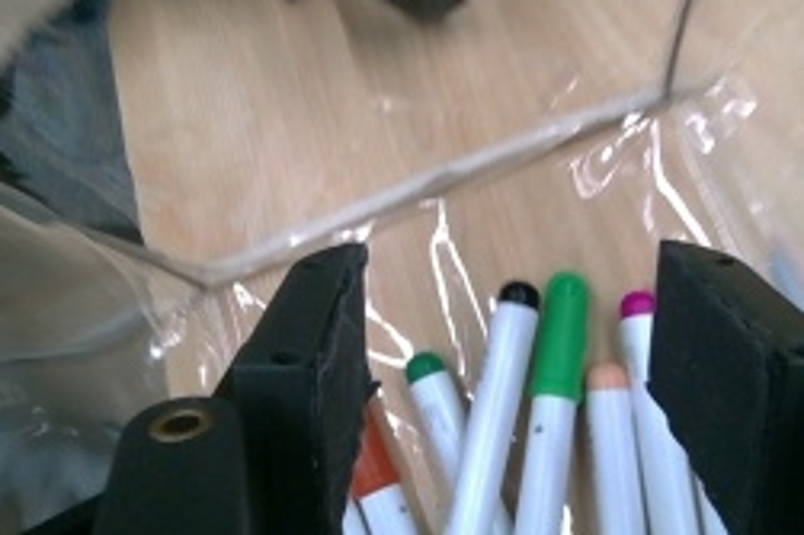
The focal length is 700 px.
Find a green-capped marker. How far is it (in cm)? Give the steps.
Pixel: (562, 337)
Edges: (555, 397), (564, 272)
Size in the image = √((564 − 555)² + (397 − 272)²) = 125 px
Actual size ≈ 4.4 cm
Depth = focal length × actual size ÷ size in the image = 700 × 4.4 ÷ 125 = 24.6 cm
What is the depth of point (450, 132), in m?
0.281
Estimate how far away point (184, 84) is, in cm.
30.6
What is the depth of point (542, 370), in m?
0.231
